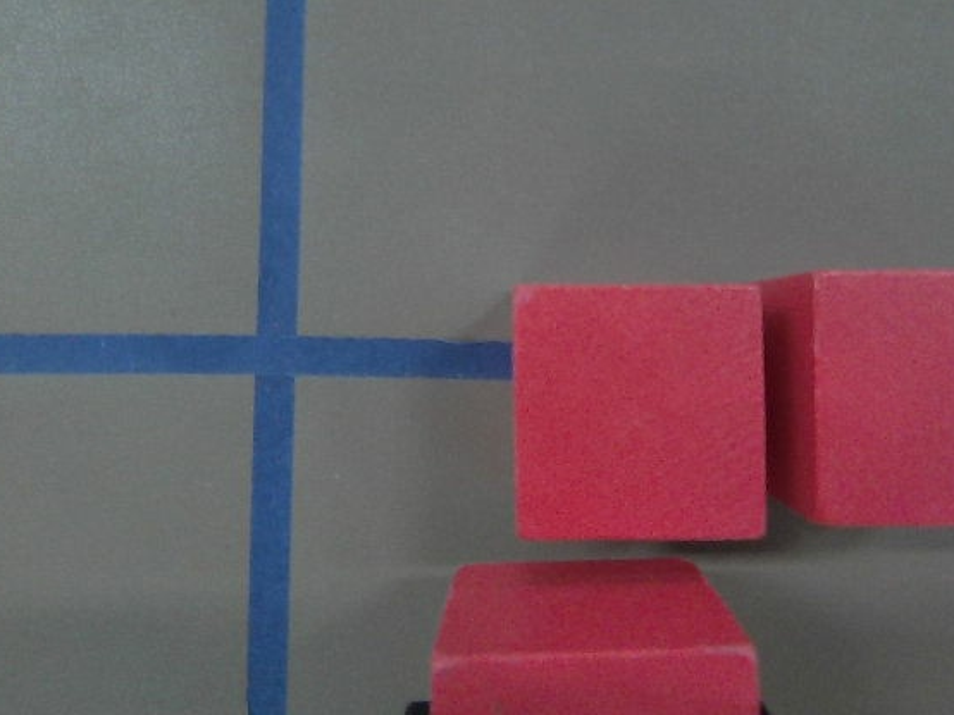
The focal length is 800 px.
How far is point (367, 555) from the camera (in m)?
0.20
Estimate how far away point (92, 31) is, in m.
0.20
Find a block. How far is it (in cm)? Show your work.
Pixel: (913, 379)
Edge pixels: (912, 271), (912, 524)
Span in the image = 524 − 271 = 253 px
Physical span ≈ 5.0 cm
Distance = focal length × physical span ÷ span in the image = 800 × 5.0 ÷ 253 = 15.8 cm
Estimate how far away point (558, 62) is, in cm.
20.8
